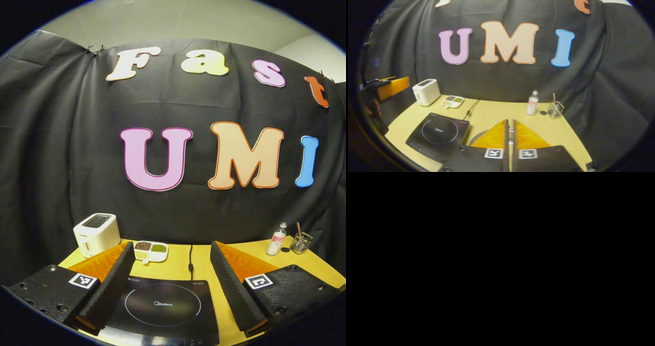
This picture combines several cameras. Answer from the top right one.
Prompt: Give the depth of the small bottle seen at (532, 103) relative to the camera.
Response: 61.7 centimeters.

Prompt: Give the depth of the stick seen at (554, 98) relative to the camera.
Response: 64.6 centimeters.

Prompt: Give the depth of point (553, 41) relative to the camera.
Response: 57.0 centimeters.

